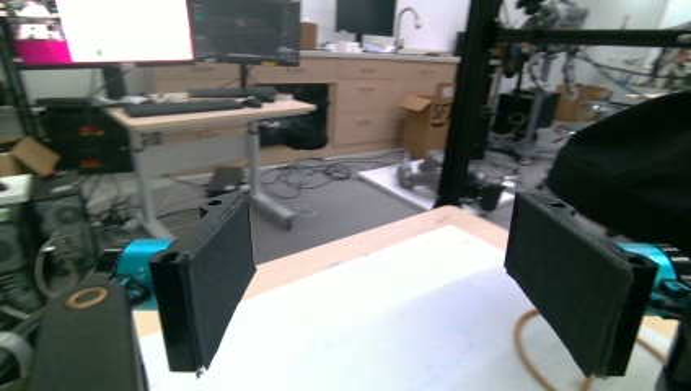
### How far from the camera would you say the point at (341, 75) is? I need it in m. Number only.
2.85

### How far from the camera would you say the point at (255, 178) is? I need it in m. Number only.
2.05

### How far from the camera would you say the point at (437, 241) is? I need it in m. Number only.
0.59

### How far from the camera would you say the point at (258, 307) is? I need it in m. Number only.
0.42

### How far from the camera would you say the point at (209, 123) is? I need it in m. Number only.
1.35

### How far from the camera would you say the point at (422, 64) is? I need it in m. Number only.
3.26

